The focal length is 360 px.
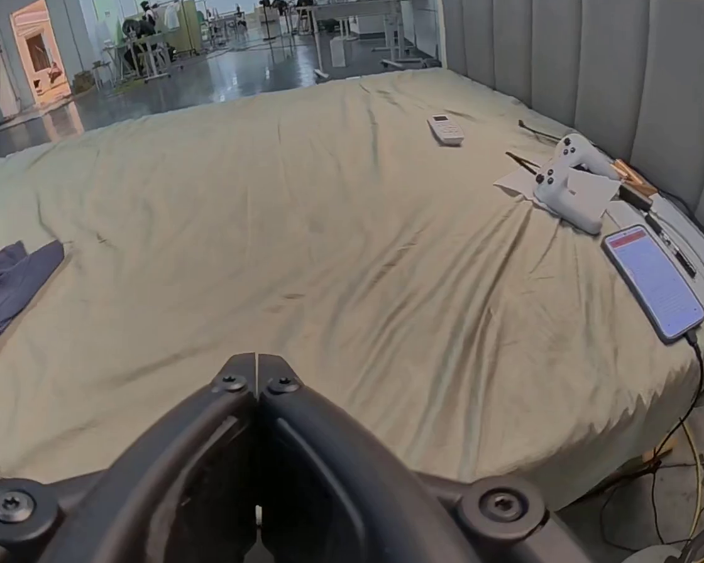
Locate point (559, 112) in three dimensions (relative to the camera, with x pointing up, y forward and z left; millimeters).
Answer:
(325, 647, -474)

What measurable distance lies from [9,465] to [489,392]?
419 mm

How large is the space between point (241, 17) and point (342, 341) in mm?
7562

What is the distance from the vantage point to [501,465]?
238 millimetres

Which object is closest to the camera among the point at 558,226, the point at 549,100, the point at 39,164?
the point at 558,226

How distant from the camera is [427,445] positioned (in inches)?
10.06

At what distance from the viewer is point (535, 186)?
487 millimetres

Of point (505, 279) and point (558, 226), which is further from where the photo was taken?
point (558, 226)

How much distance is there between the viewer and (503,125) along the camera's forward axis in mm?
672

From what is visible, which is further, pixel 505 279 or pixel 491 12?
pixel 491 12

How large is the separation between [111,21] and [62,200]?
742.9cm

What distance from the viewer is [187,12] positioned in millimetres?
4991

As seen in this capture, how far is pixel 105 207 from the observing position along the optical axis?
0.511m

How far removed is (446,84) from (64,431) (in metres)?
1.109

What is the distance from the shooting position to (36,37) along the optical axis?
12.736ft

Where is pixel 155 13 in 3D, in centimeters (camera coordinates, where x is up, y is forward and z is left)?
(511.1, 471.3, 356.7)

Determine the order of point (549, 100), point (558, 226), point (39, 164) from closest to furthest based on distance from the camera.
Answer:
point (558, 226)
point (549, 100)
point (39, 164)

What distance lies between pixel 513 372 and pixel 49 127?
5.385 m

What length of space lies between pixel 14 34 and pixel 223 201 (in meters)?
8.433

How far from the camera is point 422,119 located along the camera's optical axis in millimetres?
719

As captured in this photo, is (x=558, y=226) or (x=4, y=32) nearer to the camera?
(x=558, y=226)

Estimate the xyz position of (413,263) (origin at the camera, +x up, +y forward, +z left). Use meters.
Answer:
(0.018, 0.400, -0.069)

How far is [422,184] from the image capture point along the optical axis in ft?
1.701
